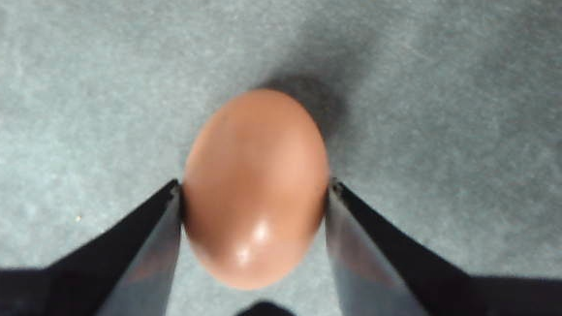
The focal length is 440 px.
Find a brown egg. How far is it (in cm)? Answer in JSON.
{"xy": [257, 170], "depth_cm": 11.1}
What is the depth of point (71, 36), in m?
0.155
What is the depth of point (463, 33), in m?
0.139
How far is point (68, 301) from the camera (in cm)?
6.1
